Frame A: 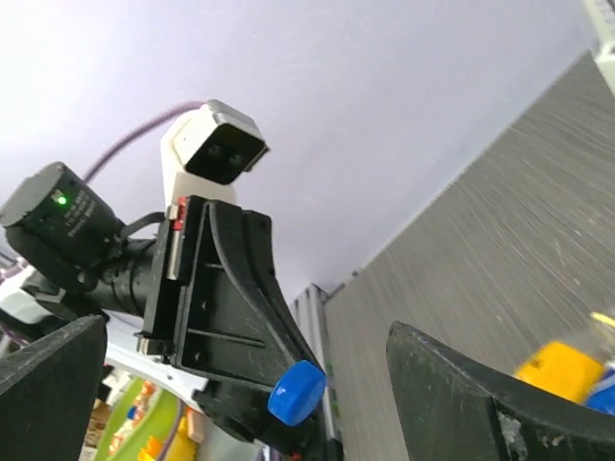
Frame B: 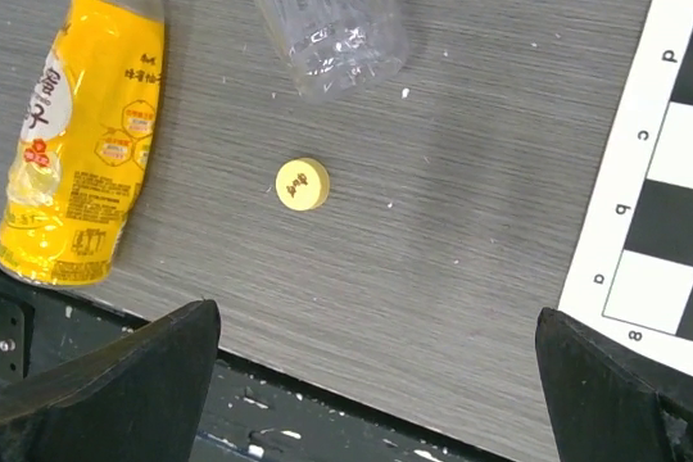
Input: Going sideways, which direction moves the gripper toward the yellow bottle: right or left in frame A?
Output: Right
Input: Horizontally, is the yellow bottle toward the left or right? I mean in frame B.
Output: Left
